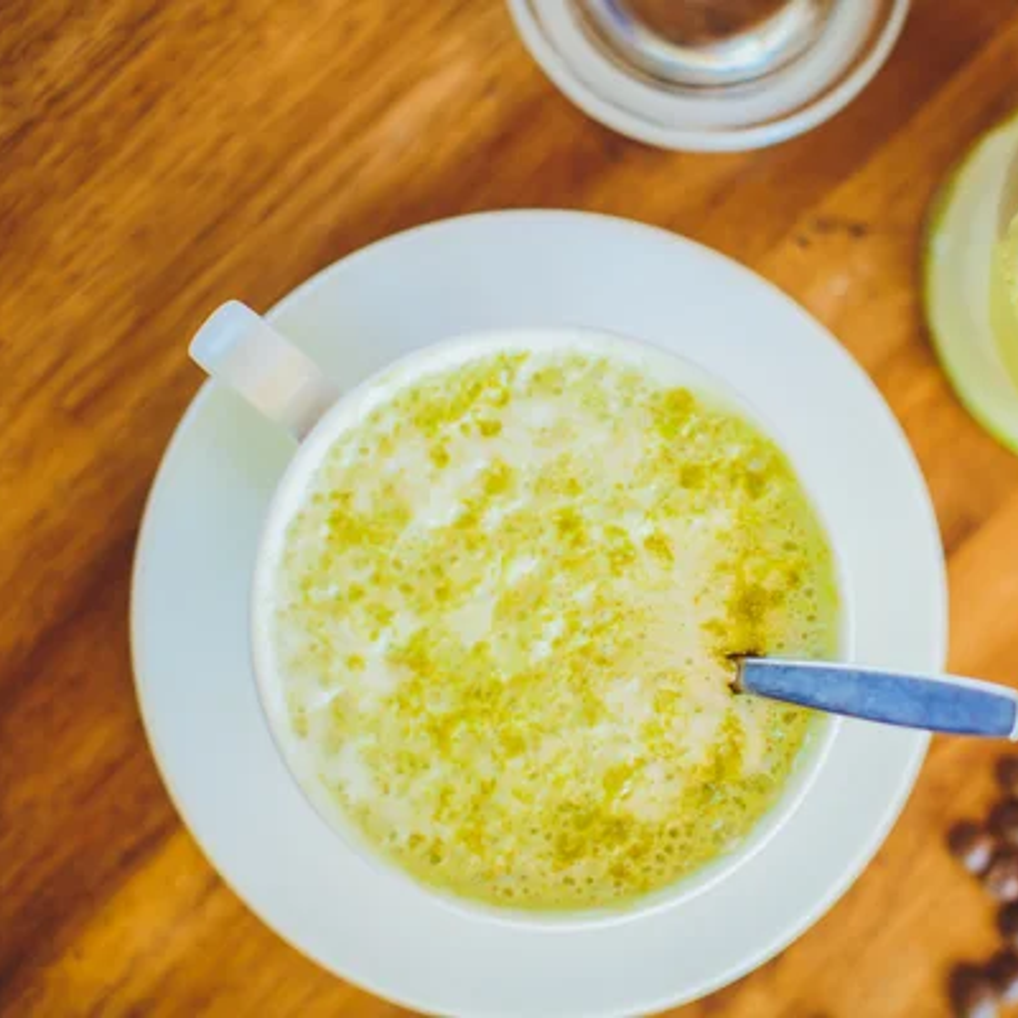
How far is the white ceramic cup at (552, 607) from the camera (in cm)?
37.7
